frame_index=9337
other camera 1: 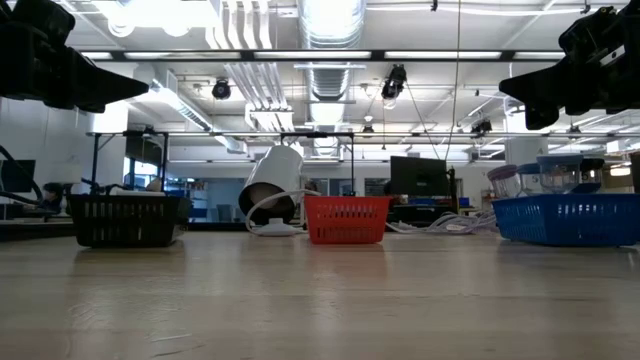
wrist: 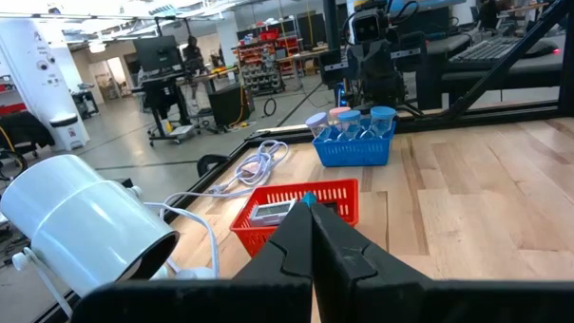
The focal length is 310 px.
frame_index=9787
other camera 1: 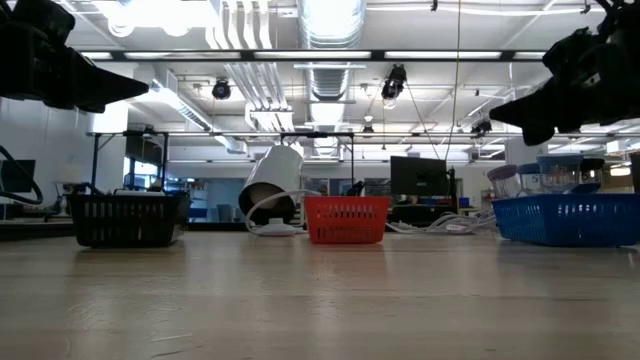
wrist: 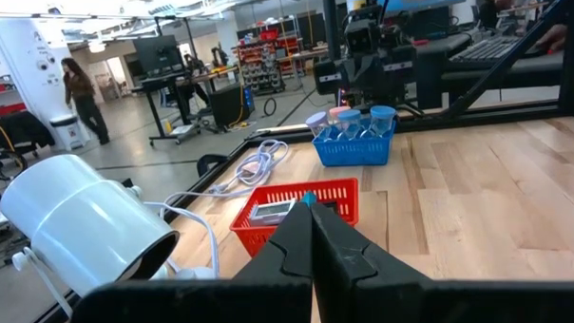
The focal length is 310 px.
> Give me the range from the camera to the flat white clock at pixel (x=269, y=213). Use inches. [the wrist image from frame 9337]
~16.1 in
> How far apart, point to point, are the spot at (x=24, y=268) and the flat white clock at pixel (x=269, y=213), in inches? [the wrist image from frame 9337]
~10.2 in
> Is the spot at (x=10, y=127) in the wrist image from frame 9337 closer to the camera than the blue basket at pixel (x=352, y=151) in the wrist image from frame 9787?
no
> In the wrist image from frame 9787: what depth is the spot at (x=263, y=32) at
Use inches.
~192.3 in
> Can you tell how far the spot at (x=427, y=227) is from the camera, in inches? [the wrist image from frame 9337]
~15.4 in
